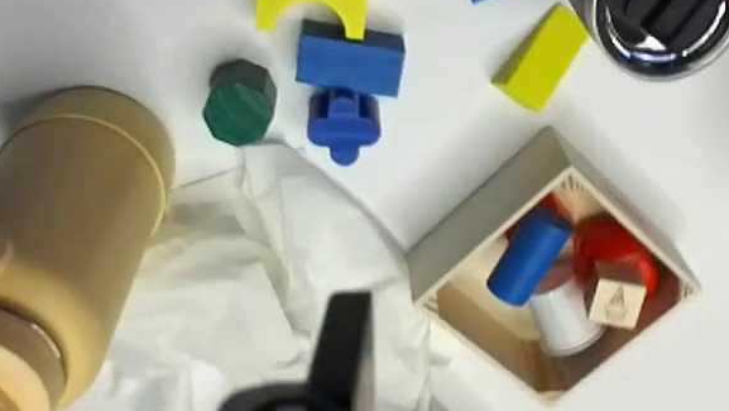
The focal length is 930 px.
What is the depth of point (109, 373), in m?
0.637
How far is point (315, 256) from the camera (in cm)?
59.9
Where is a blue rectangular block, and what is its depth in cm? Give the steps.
Pixel: (340, 65)
Edges: (298, 51), (402, 68)
Size in pixels = √((402 − 298)² + (68 − 51)²) = 105 px
True size ≈ 6.0 cm
Distance = focal length × true size / size in pixels = 930 × 6.0 / 105 = 53.1 cm
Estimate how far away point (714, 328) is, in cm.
68.9
